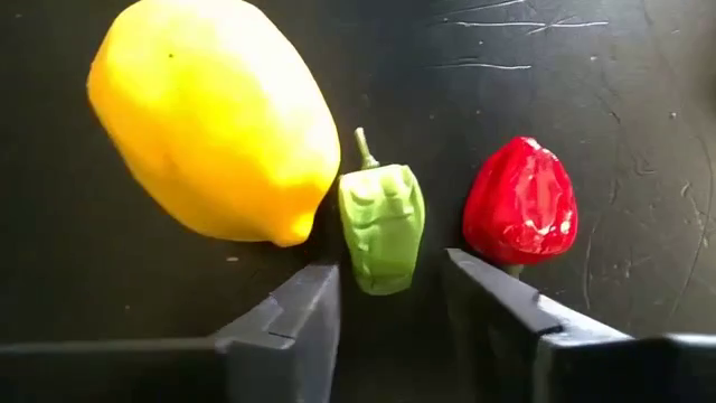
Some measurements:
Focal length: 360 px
Operator: To correct an aim that landed on the yellow lemon when the red pepper at (520, 208) was the target, which way in the image should it move, left or right?
Robot: right
Operator: Cropping away the half of the image without the yellow lemon, which half would be kept, right or left?
Robot: left
Operator: If the small green pepper at (382, 203) tows the red pepper at (520, 208) behind it, which way is the pair heading in the image, right or left?
Robot: left
Operator: Does a band rising from the image's bottom edge touch the small green pepper at (382, 203) before it touches the yellow lemon?
Robot: yes
